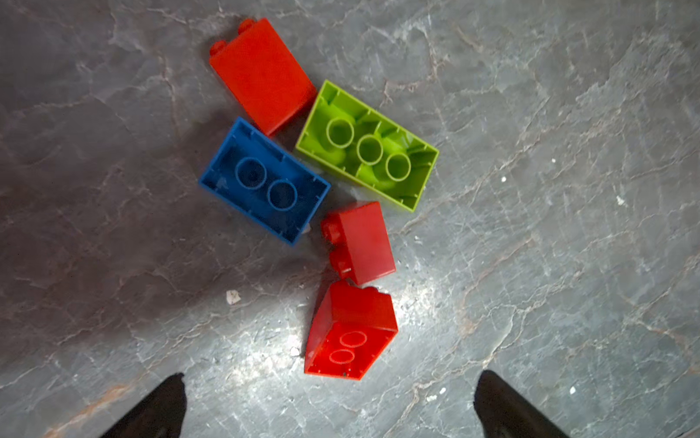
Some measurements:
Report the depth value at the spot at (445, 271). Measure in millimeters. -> 180 millimeters.
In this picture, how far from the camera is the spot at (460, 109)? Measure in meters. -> Looks like 0.176 meters.
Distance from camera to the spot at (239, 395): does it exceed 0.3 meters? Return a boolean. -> False
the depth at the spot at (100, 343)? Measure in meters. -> Maybe 0.131 meters.
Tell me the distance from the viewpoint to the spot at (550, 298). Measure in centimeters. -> Looks like 20.3 centimeters.
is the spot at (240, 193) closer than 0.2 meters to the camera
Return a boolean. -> True
